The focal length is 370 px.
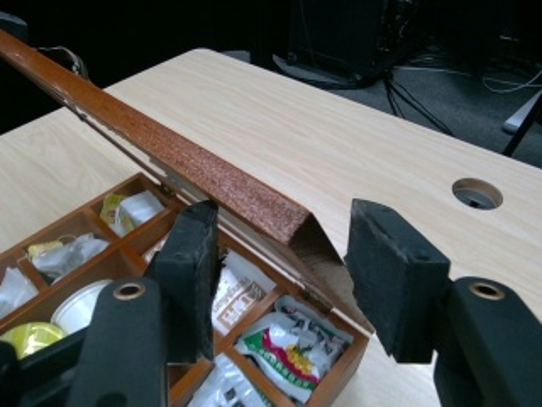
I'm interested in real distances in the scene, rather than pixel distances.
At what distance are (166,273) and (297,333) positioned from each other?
0.651 feet

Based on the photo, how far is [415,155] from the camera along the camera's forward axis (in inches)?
17.89

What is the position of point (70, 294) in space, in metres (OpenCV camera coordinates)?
(-0.155, 0.070, 0.275)

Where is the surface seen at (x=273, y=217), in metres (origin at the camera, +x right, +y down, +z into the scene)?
(0.000, 0.003, 0.076)

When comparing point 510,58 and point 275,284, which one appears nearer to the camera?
point 275,284

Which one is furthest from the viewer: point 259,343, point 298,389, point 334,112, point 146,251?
point 334,112

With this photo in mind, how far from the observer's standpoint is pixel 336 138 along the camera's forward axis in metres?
0.482

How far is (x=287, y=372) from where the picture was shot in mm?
227

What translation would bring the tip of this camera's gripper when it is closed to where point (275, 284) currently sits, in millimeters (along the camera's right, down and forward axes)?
(0, 52, 155)

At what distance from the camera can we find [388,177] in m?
0.427

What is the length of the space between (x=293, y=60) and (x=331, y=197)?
1.525 meters

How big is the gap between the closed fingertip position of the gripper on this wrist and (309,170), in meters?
0.330

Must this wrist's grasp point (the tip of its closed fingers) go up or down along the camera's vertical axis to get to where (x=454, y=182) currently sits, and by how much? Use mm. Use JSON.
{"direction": "up", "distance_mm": 30}

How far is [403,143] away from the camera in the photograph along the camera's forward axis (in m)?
0.471

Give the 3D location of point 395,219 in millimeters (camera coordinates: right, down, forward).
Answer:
(28, 4, 84)

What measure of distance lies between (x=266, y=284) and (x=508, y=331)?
0.224 meters

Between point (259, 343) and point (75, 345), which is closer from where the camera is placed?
point (75, 345)

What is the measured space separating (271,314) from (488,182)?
305 millimetres

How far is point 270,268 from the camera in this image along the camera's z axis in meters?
0.274

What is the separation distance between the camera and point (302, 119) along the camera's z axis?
0.513 meters

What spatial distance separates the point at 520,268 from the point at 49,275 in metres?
0.401

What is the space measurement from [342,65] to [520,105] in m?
0.774

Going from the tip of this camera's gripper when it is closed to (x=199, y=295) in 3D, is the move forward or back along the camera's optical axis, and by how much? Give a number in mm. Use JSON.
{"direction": "back", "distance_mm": 42}

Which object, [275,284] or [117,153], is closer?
[275,284]

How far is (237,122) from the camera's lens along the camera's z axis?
0.512 m

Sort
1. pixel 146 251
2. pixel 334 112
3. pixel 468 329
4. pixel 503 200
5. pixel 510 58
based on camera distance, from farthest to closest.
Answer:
pixel 510 58, pixel 334 112, pixel 503 200, pixel 146 251, pixel 468 329

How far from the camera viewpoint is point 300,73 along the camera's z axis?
5.788 feet
